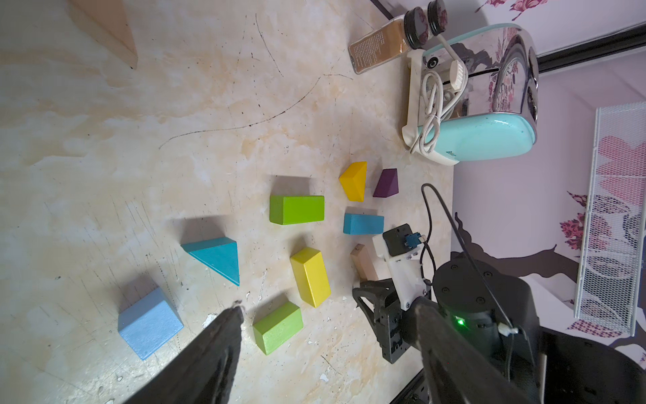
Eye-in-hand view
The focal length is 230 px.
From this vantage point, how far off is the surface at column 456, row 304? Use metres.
Roughly 0.196 metres from the viewpoint.
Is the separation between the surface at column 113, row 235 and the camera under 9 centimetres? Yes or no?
no
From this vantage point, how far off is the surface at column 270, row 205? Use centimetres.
Estimated at 26.3 centimetres.
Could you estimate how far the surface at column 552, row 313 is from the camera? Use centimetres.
Roughly 57.2 centimetres from the viewpoint.
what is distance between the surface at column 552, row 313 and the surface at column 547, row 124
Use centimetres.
roughly 46.0 centimetres
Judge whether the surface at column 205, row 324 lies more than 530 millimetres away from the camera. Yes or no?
no
